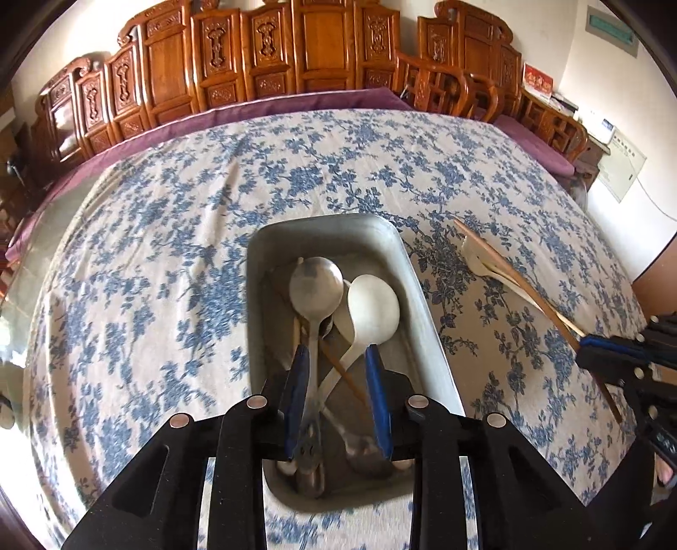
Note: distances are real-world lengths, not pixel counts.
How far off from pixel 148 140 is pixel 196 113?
0.263m

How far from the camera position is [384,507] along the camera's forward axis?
13.9 centimetres

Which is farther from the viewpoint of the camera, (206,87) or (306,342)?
(206,87)

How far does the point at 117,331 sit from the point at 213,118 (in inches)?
36.01

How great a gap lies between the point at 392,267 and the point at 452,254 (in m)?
0.090

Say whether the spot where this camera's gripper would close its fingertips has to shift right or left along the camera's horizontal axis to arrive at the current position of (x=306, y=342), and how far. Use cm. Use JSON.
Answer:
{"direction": "left", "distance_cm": 2.5}

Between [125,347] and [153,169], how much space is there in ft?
1.197

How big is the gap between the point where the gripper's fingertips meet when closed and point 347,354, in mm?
59

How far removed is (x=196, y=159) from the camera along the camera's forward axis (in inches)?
14.66

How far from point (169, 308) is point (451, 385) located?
253 millimetres

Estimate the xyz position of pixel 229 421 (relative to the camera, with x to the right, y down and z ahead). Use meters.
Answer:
(-0.033, 0.040, 0.067)

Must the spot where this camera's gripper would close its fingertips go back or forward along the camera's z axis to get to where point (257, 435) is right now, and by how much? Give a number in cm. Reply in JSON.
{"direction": "back", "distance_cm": 6.5}

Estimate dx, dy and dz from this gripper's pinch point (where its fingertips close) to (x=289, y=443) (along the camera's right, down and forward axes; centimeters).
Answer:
(-1.4, 1.2, -6.3)

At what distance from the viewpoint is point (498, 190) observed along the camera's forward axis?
0.351 metres

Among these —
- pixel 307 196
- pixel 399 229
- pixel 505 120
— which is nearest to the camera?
pixel 399 229

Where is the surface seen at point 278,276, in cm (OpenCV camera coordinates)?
(-5.5, -1.0, 23.7)

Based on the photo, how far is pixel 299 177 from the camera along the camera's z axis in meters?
0.332

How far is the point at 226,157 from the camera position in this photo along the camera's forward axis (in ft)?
1.200

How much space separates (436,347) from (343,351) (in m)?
0.074

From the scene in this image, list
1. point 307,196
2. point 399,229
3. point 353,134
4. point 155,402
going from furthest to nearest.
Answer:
point 353,134 → point 307,196 → point 399,229 → point 155,402

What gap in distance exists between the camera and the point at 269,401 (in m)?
0.082

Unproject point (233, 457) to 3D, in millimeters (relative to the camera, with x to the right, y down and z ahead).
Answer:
(-27, 44, 53)

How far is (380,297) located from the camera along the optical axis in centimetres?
19.8

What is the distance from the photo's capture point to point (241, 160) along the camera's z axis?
1.187ft

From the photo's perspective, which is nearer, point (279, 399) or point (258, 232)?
point (279, 399)

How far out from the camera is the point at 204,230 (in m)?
0.275

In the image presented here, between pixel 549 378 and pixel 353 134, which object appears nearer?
pixel 549 378
